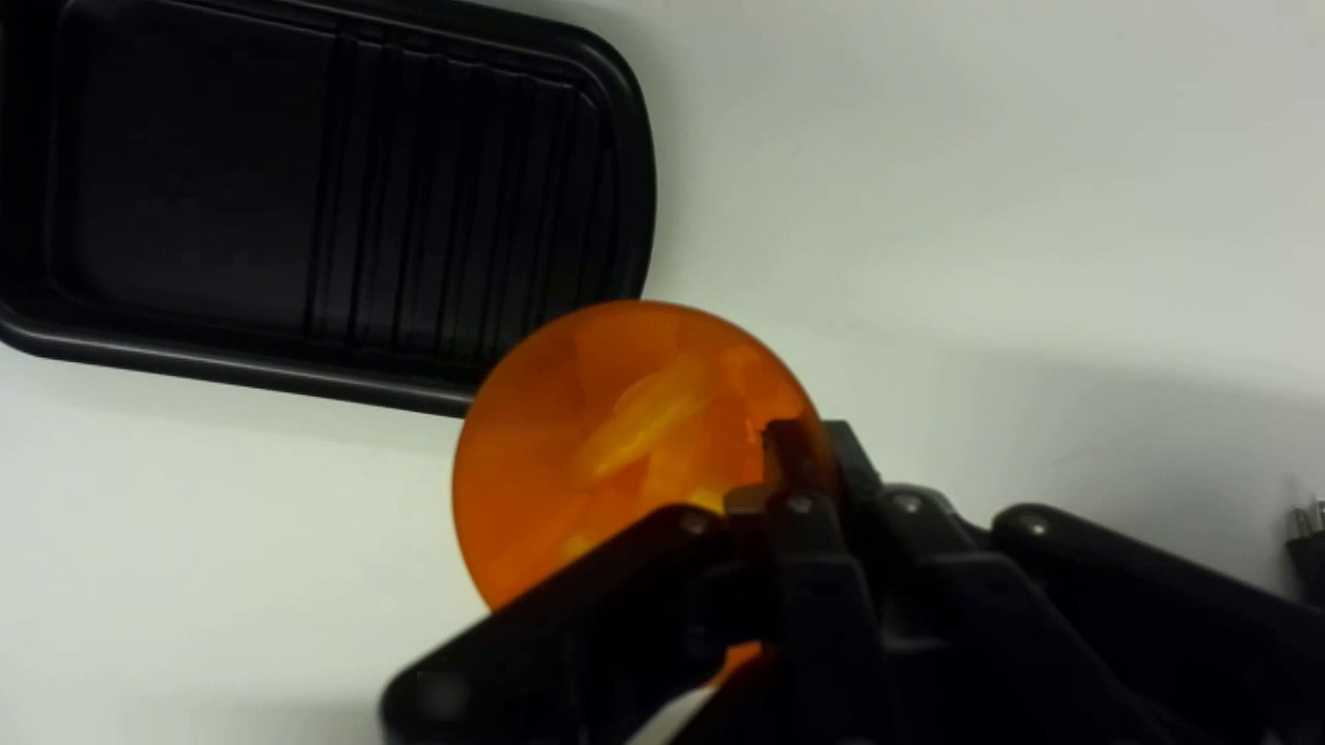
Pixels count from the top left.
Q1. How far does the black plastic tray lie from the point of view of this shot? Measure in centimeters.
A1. approximately 31.4 cm

